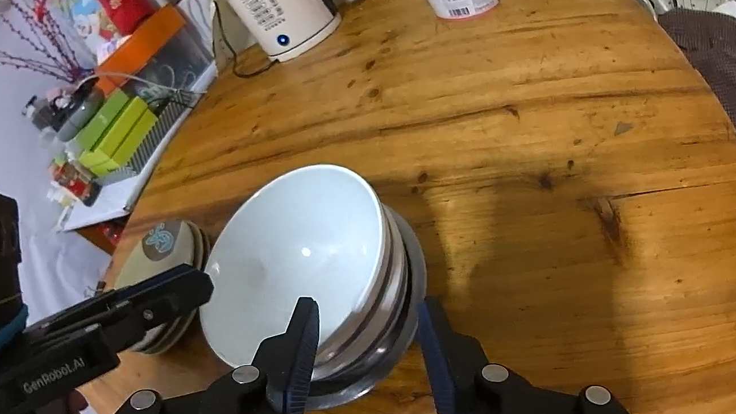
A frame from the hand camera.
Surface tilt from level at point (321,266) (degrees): 10
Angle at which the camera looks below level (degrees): 45
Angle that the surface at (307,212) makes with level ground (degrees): 52
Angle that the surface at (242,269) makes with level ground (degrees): 48
